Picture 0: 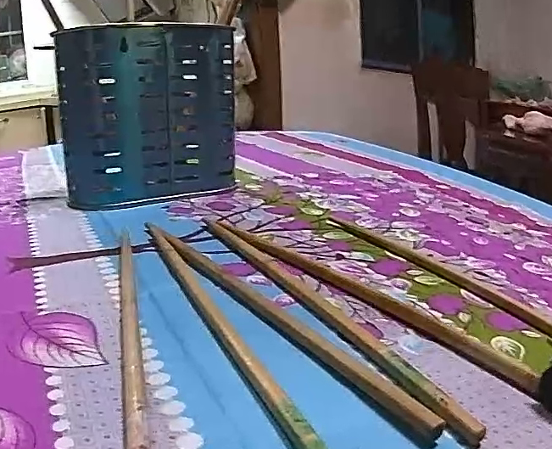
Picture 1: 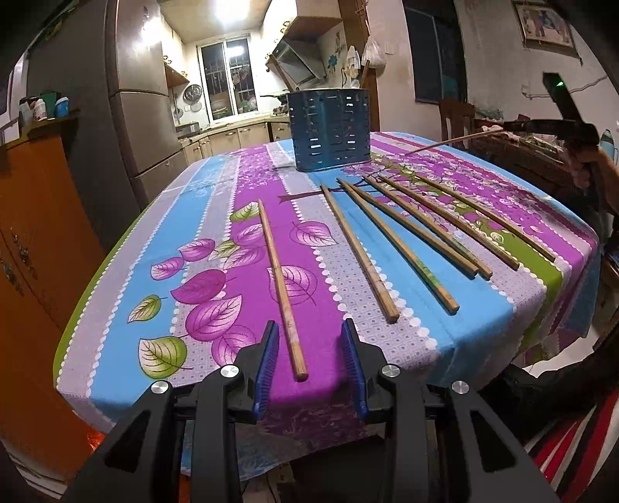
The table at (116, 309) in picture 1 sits 0.163 metres from the camera.
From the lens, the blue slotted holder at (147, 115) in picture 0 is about 0.381 metres away.
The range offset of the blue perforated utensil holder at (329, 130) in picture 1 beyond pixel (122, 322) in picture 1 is 0.193 metres.
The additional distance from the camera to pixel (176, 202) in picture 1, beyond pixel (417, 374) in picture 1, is 0.247 metres.
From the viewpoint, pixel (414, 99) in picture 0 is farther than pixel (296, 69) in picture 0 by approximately 0.367 metres.
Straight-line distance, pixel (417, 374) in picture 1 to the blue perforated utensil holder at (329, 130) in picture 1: 0.363 metres.
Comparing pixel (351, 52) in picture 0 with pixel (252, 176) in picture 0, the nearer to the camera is pixel (252, 176) in picture 0.
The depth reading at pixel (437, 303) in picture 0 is 0.246 metres.
